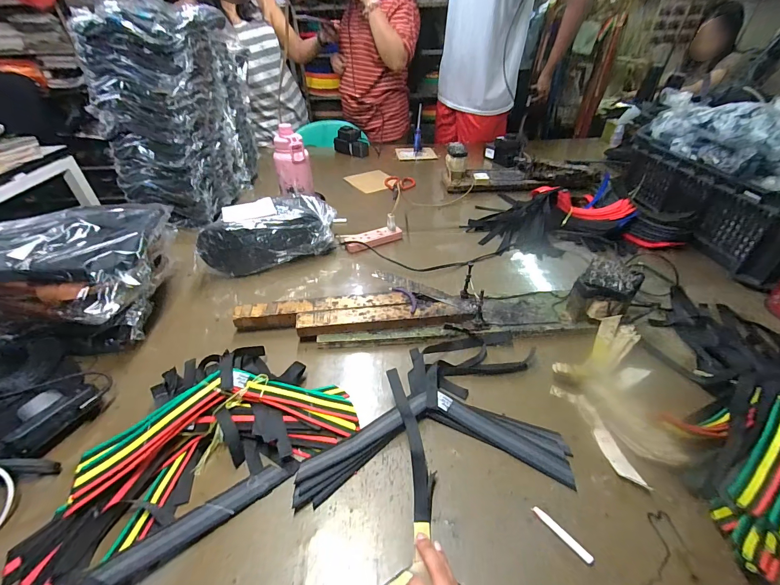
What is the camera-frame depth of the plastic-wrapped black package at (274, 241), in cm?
80.0
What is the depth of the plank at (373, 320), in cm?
62.3
